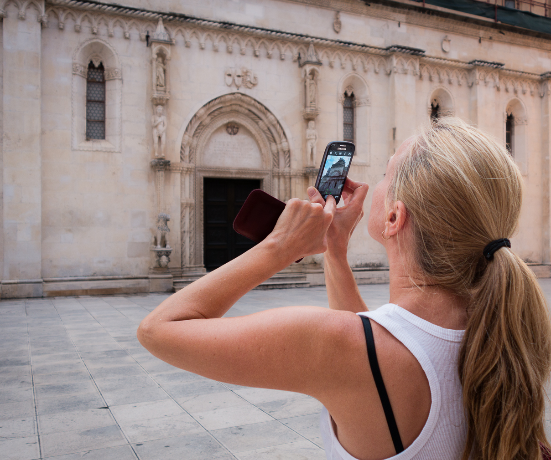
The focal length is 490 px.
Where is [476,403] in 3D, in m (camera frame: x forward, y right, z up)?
(1.02, 0.42, -0.36)

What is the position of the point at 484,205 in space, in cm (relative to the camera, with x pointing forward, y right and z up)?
(103, 44, 5)

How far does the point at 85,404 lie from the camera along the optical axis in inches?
171

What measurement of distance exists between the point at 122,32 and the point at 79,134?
2.96 metres

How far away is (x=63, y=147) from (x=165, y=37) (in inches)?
157

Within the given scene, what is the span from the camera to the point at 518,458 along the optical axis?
106 centimetres

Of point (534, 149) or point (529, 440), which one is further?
point (534, 149)

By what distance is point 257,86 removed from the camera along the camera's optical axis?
14.4 meters

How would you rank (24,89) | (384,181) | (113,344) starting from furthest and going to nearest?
(24,89) > (113,344) > (384,181)

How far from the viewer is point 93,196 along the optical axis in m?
12.6

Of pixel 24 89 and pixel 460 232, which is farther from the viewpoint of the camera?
pixel 24 89

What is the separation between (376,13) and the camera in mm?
15905

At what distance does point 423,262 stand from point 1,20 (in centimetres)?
1375

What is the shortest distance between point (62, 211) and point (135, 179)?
79.2 inches

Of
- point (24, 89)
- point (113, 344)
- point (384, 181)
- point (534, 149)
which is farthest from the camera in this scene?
point (534, 149)

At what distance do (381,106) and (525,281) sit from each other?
15911 mm

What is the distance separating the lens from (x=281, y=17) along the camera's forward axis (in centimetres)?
1467

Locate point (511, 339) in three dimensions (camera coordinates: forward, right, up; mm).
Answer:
(1012, 484, -225)

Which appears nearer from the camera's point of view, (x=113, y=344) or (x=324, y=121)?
(x=113, y=344)

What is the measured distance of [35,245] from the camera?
38.6 feet

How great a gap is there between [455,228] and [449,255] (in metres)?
0.06

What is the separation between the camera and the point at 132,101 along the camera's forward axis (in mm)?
13099

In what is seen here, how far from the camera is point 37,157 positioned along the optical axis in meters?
11.9
